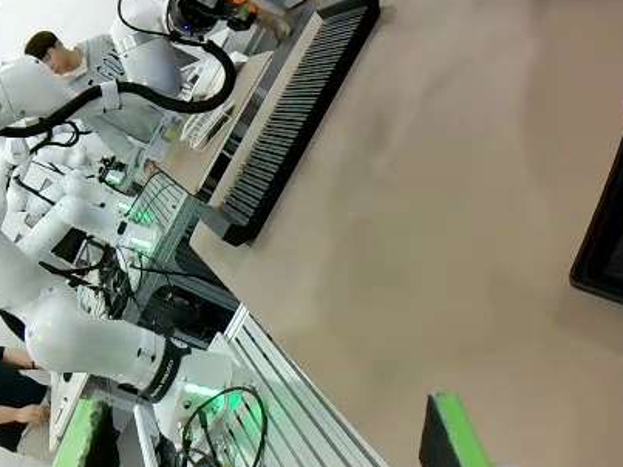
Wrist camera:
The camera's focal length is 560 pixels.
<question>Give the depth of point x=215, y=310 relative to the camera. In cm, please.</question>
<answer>Estimated at 246 cm.</answer>
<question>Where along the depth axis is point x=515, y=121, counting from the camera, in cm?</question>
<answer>That's 49 cm.</answer>
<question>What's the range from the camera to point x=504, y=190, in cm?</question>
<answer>That's 47 cm.</answer>
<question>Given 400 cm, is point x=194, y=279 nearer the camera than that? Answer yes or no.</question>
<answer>yes</answer>
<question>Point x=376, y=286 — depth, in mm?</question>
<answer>Point x=376, y=286 sits about 560 mm away.</answer>
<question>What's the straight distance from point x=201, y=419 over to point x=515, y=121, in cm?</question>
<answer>About 77 cm, straight-line.</answer>
